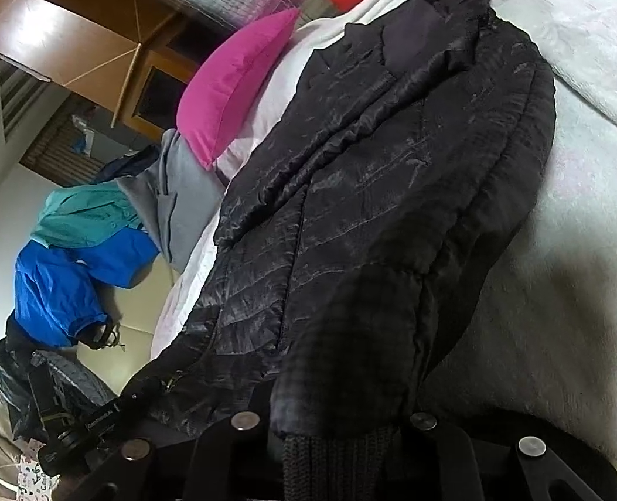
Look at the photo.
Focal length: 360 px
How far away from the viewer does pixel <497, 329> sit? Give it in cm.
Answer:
16.6 cm
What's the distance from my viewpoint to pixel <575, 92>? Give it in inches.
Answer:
6.4 in
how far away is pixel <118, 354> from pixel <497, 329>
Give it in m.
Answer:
0.943 m
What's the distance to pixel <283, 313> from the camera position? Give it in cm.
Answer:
32.1 cm
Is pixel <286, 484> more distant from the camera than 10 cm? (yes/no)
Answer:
no
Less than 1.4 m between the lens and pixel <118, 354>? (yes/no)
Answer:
yes
